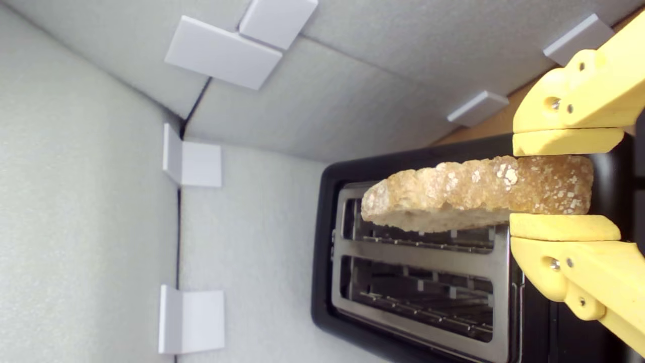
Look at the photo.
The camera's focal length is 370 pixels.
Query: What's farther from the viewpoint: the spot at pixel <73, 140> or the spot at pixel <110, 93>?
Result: The spot at pixel <110, 93>.
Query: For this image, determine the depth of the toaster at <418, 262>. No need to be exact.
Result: About 16 inches.
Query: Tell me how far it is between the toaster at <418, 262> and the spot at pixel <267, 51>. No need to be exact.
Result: About 12 inches.
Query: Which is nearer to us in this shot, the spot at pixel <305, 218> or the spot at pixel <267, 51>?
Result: The spot at pixel <267, 51>.
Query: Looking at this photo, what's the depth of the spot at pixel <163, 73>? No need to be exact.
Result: About 19 inches.
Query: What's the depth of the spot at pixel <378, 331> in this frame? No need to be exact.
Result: About 17 inches.
